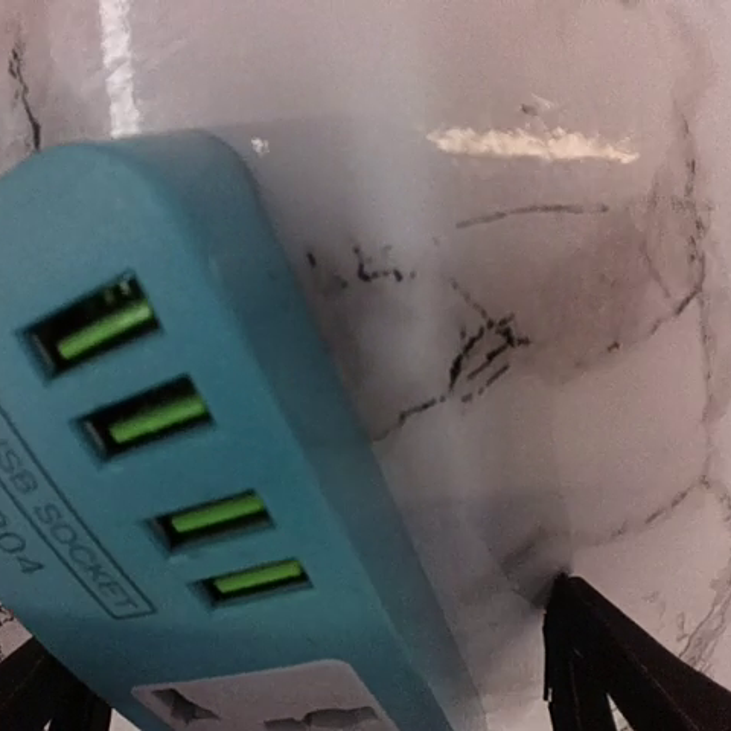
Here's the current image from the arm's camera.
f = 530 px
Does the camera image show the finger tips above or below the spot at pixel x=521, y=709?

above

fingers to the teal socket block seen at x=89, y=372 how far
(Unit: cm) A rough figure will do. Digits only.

8

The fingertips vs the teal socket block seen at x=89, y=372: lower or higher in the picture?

lower

